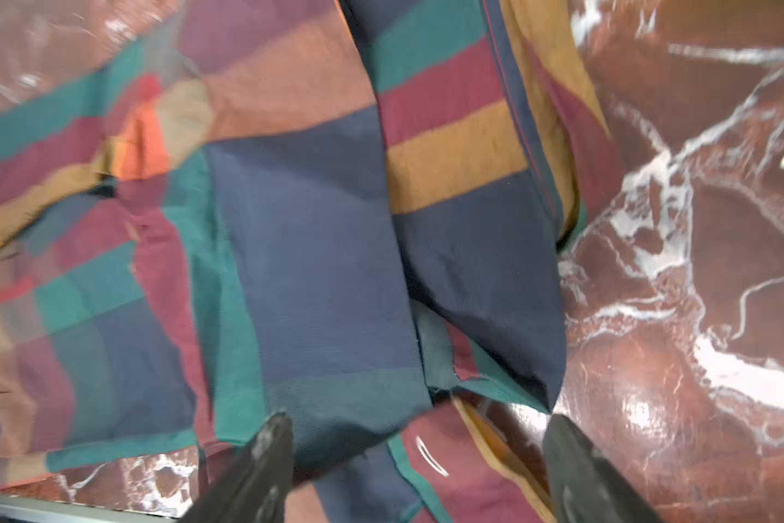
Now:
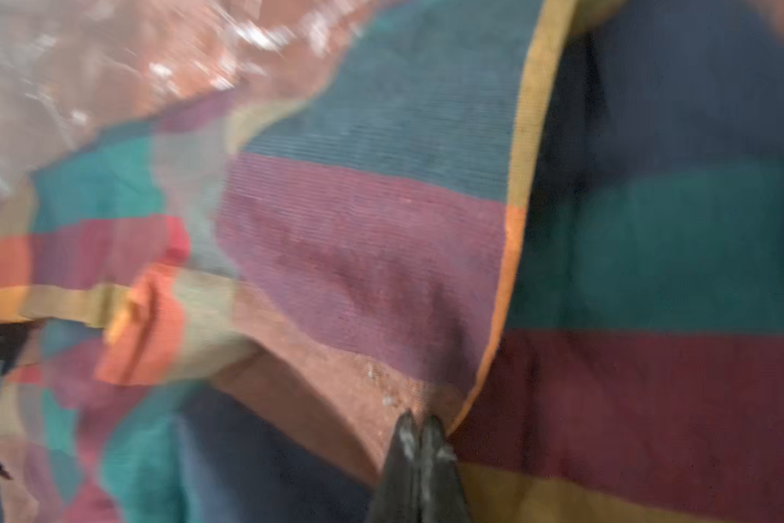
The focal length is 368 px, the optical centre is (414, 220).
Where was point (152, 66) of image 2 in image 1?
[107, 24]
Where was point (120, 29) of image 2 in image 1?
[67, 0]
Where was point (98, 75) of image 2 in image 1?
[47, 41]
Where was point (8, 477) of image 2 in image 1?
[0, 392]
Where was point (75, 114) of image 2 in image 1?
[24, 78]
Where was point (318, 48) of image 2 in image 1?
out of view
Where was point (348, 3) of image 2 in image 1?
out of view
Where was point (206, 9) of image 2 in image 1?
out of view
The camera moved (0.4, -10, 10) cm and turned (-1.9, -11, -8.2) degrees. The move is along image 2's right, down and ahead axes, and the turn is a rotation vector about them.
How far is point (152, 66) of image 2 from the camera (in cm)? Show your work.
Same point in image 1: (107, 24)
Lens distortion: small, but non-square pixels can throw off triangulation
Estimated depth ~ 24.5 cm
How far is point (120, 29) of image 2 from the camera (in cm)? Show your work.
Same point in image 1: (67, 0)
Lens distortion: small, but non-square pixels can throw off triangulation
Estimated depth ~ 26.8 cm
